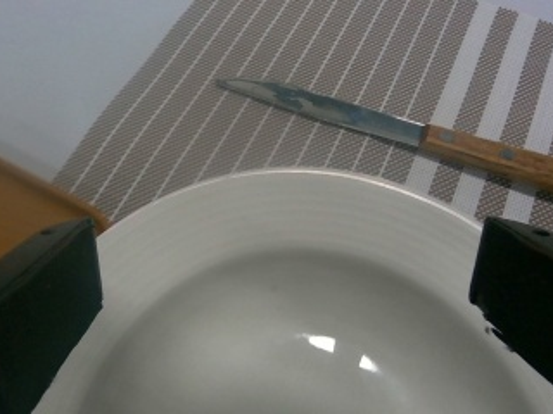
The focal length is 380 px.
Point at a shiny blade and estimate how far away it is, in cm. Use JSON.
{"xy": [327, 109], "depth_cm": 19.4}
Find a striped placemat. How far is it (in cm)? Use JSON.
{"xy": [462, 64], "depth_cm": 20.4}
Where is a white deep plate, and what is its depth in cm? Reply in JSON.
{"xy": [287, 275], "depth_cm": 14.4}
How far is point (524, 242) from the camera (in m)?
0.075
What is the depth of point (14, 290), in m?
0.060
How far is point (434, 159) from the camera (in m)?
0.182
